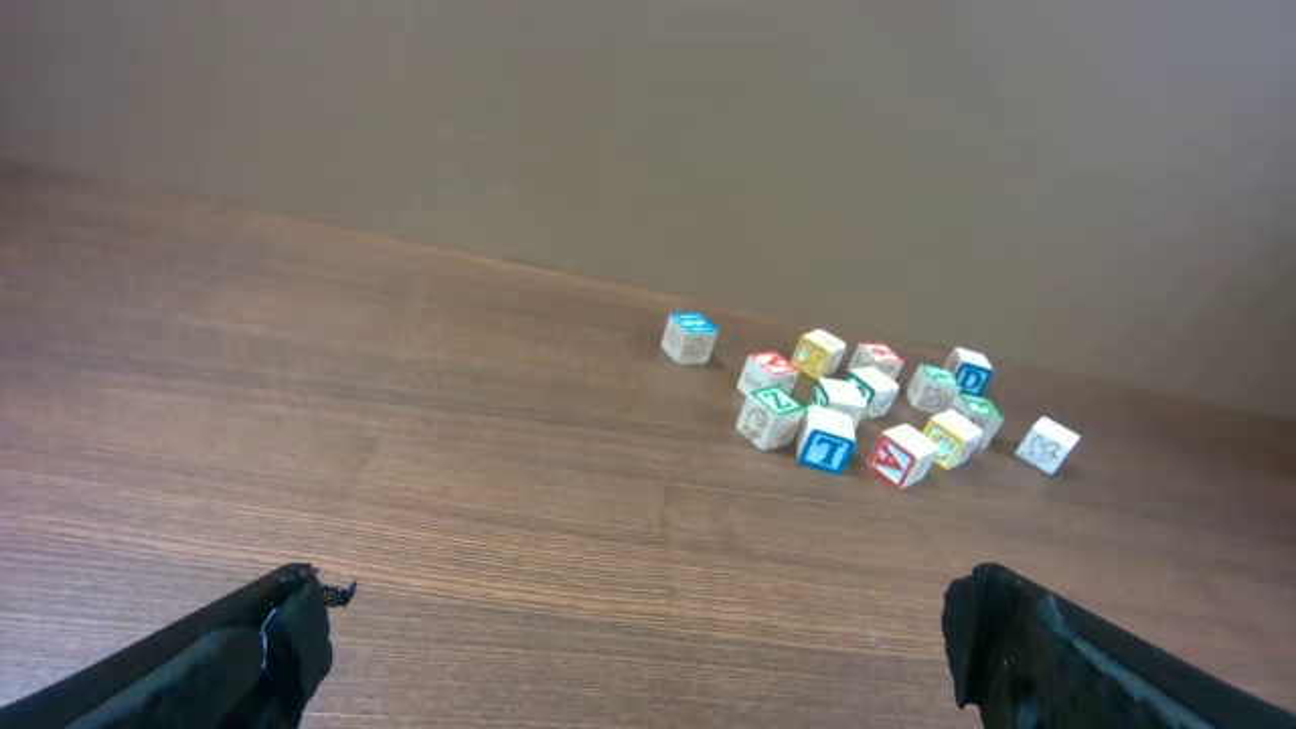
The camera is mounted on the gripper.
The width across the pale cube at column 691, row 335 works out to 1.5 inches.
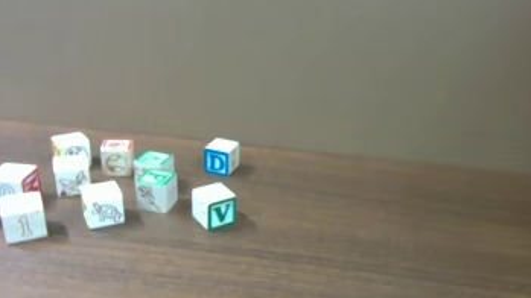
The width across the green-printed cube at column 154, row 183 works out to 1.4 inches.
